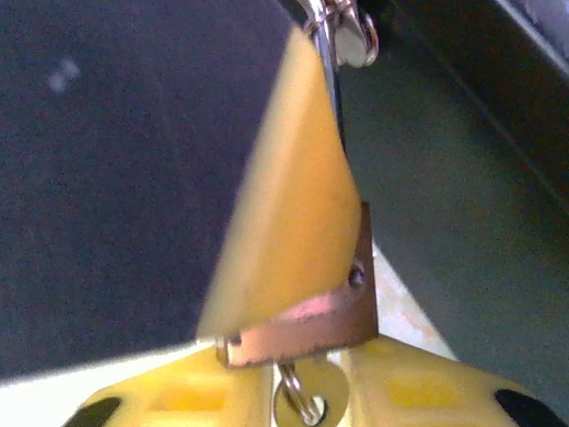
What horizontal-and-vertical displacement aligns the gripper with the metal hasp at pixel (x=337, y=318)? Use a full sentence.
Answer: To point right at the metal hasp at pixel (x=337, y=318), I need to shift 5 mm to the right and 20 mm up.
